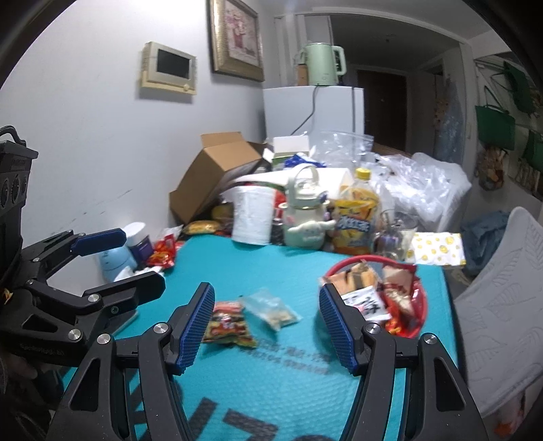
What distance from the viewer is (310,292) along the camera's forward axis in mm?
365

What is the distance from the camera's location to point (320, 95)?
2.707 feet

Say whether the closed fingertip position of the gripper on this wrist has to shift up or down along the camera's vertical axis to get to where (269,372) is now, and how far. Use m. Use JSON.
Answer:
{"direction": "down", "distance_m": 0.161}

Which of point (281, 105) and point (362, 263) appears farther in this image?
point (281, 105)

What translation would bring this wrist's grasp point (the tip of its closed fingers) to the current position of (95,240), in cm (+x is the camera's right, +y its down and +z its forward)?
(-16.3, -2.8, 1.8)

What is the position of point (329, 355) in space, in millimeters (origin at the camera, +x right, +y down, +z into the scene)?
(91, 181, 260)

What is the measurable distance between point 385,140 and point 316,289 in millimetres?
3725

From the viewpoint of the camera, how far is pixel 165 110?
497mm

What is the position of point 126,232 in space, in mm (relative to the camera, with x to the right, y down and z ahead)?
(-340, 2, 423)

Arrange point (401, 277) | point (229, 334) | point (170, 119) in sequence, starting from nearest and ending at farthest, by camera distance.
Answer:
point (401, 277)
point (229, 334)
point (170, 119)

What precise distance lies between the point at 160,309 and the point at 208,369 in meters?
0.16

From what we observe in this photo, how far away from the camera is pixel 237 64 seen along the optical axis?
2.319 ft

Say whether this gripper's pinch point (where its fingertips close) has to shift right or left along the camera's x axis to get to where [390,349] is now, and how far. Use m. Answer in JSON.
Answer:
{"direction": "right", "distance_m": 0.045}

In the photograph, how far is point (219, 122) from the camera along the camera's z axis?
764 millimetres

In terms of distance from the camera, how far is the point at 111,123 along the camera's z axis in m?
0.35

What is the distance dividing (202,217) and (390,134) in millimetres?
3682

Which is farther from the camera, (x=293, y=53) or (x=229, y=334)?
(x=293, y=53)

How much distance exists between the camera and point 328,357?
25.6 centimetres

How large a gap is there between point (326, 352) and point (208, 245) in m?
0.36

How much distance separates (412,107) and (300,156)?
137.10 inches

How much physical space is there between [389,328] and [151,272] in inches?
10.60

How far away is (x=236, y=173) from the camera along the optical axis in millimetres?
565

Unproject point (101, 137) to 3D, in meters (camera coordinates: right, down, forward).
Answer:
(-0.385, -0.218, 0.333)

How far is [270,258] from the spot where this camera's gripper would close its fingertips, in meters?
0.31

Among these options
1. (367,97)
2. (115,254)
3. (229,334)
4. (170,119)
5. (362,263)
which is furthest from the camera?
(367,97)

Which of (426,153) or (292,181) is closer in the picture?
(292,181)

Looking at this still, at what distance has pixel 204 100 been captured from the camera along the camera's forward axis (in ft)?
2.13
